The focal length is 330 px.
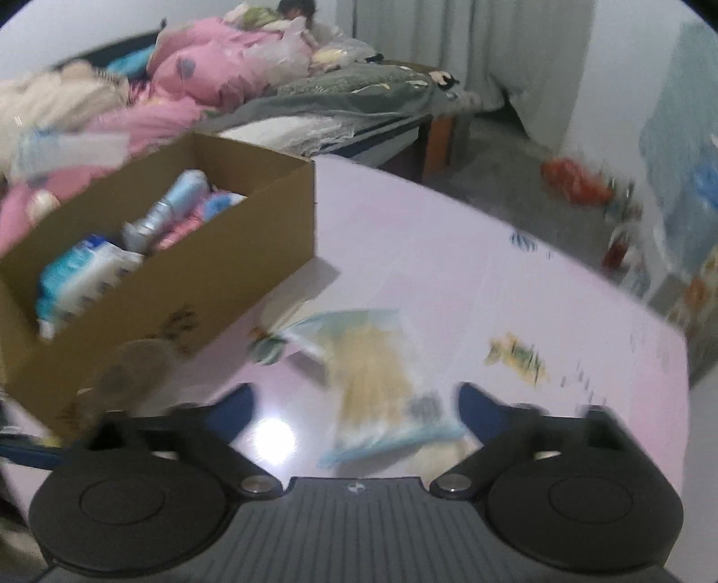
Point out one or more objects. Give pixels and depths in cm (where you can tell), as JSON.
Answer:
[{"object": "packet", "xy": [377, 381]}, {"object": "bedding", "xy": [202, 80], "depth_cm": 53.3}]

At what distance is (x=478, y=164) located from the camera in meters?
1.739

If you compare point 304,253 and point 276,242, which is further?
point 304,253

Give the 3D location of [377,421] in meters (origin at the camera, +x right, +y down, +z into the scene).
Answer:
(0.014, 0.076, 0.214)

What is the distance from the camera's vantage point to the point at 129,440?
0.207 feet

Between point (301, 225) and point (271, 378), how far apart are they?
0.470 ft

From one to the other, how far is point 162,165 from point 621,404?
0.568 m

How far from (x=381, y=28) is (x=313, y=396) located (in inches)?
128.21

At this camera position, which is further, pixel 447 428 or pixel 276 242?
pixel 276 242

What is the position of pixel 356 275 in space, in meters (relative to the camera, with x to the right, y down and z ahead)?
(-0.001, -0.033, 0.342)

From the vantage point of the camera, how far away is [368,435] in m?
0.207

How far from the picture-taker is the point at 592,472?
51mm

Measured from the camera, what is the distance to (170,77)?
52.4 cm

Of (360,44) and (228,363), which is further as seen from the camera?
(360,44)

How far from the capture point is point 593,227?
4.544 feet

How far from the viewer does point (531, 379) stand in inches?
10.37

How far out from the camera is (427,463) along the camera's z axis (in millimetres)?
215

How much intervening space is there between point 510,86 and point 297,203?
116.15 inches
